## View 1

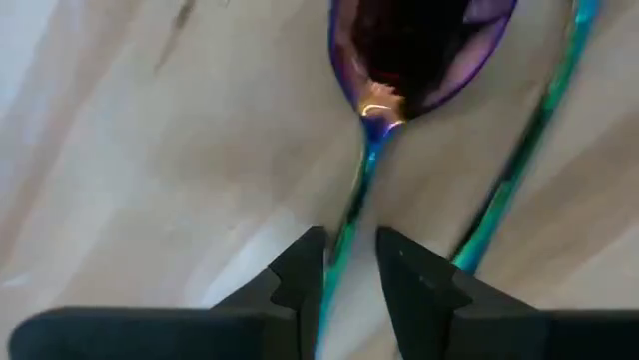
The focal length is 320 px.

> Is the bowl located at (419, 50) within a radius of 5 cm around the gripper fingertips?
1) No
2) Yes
1
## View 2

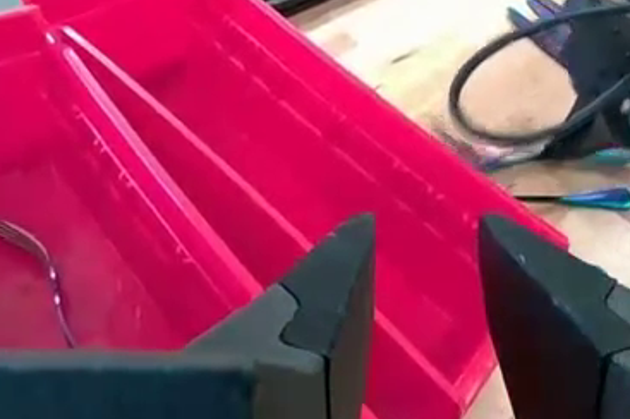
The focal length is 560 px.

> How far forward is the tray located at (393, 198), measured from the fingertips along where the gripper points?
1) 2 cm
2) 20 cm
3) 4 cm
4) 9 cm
2
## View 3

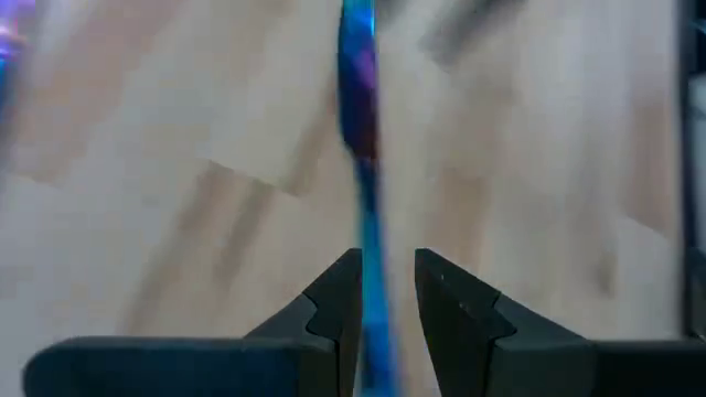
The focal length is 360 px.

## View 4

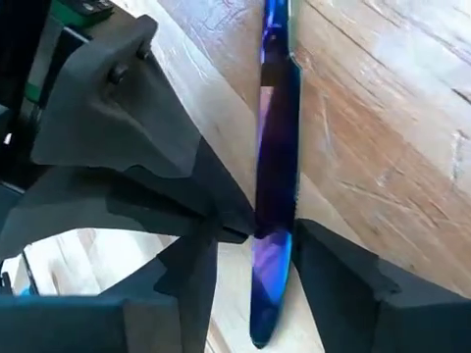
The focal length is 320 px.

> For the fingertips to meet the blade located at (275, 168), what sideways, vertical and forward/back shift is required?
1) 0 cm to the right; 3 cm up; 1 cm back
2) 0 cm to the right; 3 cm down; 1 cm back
1
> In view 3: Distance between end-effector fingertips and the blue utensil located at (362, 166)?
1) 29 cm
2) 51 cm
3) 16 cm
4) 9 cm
4
